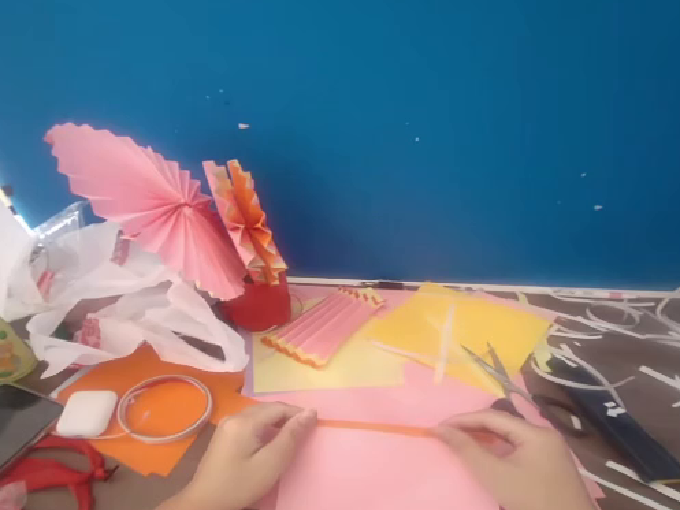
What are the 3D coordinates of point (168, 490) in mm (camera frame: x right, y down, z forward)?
(-134, 247, 298)

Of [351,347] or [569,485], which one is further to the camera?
[351,347]

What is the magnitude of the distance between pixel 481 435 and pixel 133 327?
31.1 centimetres

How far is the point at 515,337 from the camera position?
481mm

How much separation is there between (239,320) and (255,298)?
4.1cm

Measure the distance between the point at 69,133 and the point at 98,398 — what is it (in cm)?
29.4

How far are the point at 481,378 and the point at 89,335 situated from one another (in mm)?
384

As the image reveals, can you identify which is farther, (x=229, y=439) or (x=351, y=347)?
(x=351, y=347)

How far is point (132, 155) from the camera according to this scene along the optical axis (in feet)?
1.128

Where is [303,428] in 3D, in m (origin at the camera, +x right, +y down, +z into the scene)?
(-0.025, 0.165, 0.291)

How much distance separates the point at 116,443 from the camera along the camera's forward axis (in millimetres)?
322

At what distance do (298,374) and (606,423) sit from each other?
0.883 feet

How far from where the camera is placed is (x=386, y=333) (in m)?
0.472

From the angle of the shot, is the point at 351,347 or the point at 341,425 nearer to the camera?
the point at 341,425

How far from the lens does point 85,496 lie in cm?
27.7

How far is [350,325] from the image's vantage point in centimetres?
47.9

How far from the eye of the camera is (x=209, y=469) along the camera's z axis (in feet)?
0.833

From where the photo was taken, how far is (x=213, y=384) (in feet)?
1.288

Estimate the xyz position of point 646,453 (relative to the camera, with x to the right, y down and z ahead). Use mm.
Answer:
(239, 208, 350)

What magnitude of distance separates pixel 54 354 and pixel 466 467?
0.337 meters

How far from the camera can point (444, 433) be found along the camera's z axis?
297mm
